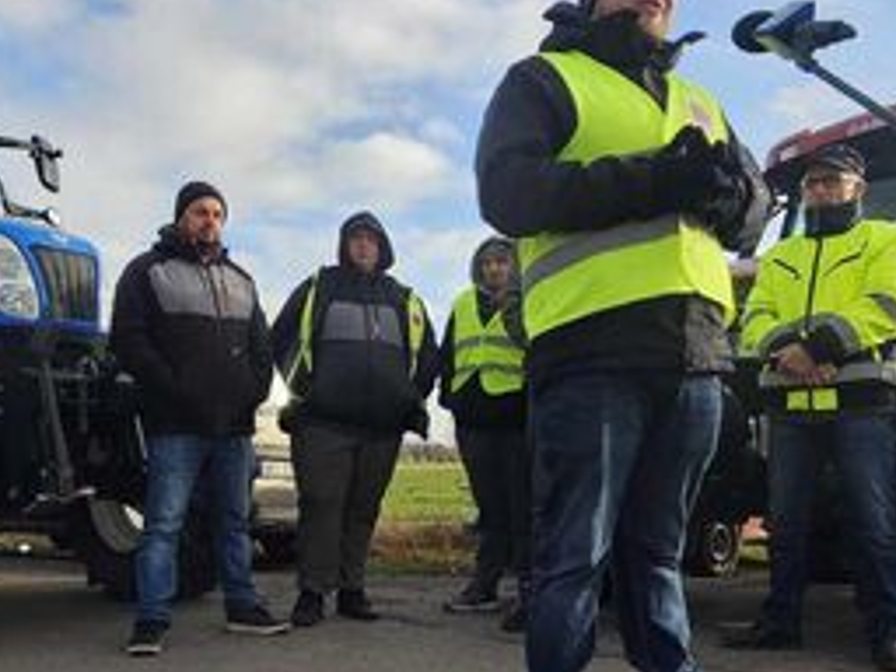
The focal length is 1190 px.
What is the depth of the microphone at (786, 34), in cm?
211.7
